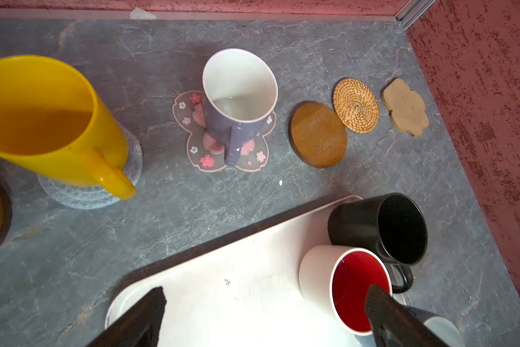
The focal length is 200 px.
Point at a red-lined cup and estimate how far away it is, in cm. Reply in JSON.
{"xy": [341, 286], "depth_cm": 29.7}
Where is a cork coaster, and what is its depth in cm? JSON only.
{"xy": [355, 100], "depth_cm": 40.0}
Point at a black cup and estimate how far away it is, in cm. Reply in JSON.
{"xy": [367, 216], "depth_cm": 25.2}
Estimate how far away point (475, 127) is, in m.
0.486
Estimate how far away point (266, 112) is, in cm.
23.4
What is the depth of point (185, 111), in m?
0.295
